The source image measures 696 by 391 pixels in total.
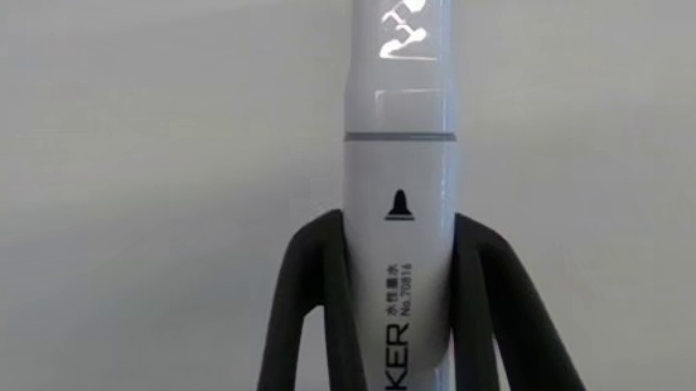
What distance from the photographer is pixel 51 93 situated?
16.8 centimetres

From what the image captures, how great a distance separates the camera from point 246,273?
16.9 centimetres

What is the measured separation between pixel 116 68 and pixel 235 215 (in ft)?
0.12

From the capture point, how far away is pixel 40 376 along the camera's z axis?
0.17 meters

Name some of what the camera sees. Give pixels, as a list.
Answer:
- black marker (401, 68)

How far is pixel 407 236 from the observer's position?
116 millimetres

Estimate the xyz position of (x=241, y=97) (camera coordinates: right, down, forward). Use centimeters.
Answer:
(-2.2, -2.0, 16.9)

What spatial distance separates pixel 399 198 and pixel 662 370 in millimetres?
90

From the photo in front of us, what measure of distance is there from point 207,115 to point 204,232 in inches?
0.95

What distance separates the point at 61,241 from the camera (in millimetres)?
167

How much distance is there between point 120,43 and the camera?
0.553 ft

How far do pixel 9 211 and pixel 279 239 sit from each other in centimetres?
5.6

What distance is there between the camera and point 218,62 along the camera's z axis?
16.9cm

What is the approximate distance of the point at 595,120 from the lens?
0.17m

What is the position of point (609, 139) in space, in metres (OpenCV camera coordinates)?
(0.055, -0.011, 0.172)
